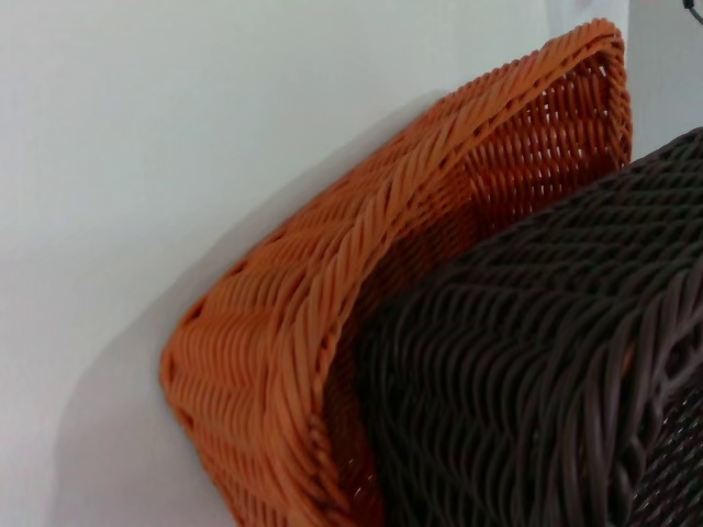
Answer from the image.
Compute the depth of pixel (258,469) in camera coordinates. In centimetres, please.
around 18.6 centimetres

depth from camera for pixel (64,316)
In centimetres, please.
around 21.0 centimetres

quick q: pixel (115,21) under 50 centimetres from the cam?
yes

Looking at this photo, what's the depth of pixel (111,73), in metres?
around 0.213 metres

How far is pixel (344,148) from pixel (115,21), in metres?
around 0.123 metres

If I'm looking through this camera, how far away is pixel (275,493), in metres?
around 0.180 metres

